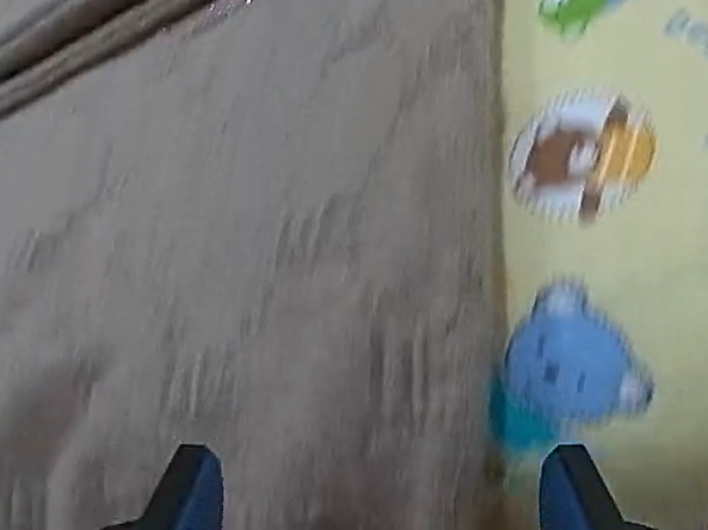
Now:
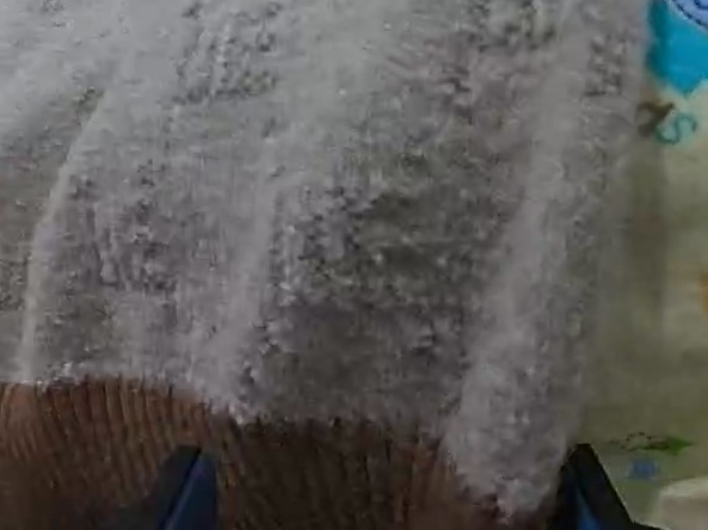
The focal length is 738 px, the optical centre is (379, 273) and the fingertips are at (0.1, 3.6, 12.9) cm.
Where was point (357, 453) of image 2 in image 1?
out of view
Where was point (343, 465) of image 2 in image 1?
out of view
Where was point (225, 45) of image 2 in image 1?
[197, 373]
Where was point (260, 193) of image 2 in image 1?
[230, 500]
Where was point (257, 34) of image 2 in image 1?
[221, 370]
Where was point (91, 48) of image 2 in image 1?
[78, 320]
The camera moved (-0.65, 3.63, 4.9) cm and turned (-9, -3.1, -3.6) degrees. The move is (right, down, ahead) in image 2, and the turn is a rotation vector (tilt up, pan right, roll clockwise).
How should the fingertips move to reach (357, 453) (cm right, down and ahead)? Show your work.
Match in image 1: out of view, so can't triangulate
Depth by eye ≈ 11.7 cm
Right of the camera = (x - centre x) * depth / focal length = (357 - 379) * 11.7 / 738 = -0.3 cm
Down from the camera = (y - centre y) * depth / focal length = (453 - 273) * 11.7 / 738 = 2.9 cm
Offset = (right, down, depth) - fingertips = (-0.3, 2.9, 11.7) - (0.1, 3.6, 12.9) = (-0.4, -0.7, -1.2) cm
Is that point where the fingertips would close? maybe
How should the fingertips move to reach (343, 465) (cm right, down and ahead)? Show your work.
Match in image 1: out of view, so can't triangulate
Depth by eye ≈ 11.9 cm
Right of the camera = (x - centre x) * depth / focal length = (343 - 379) * 11.9 / 738 = -0.6 cm
Down from the camera = (y - centre y) * depth / focal length = (465 - 273) * 11.9 / 738 = 3.1 cm
Offset = (right, down, depth) - fingertips = (-0.6, 3.1, 11.9) - (0.1, 3.6, 12.9) = (-0.7, -0.5, -1.0) cm
Is that point where the fingertips would close? yes
